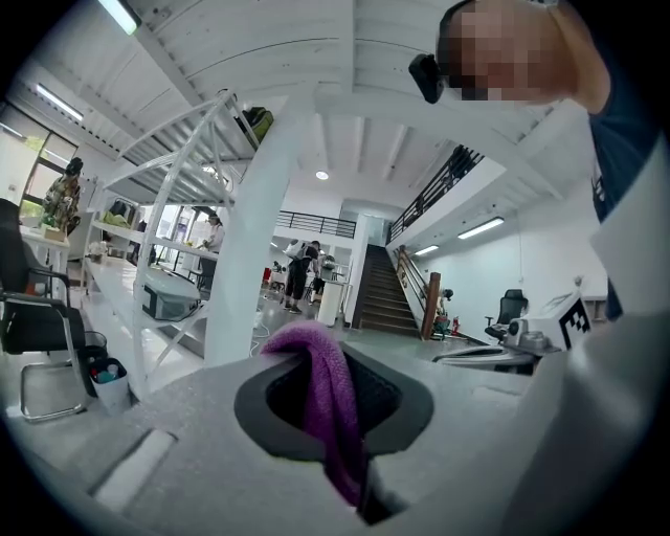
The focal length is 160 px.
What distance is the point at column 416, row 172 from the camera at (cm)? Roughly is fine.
~556 centimeters
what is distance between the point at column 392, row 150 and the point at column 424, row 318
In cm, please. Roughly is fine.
~577 centimeters
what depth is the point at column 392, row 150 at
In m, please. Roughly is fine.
~4.90 meters
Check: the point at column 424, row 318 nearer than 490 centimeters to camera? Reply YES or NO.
YES
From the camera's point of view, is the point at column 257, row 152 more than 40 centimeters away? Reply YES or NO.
YES
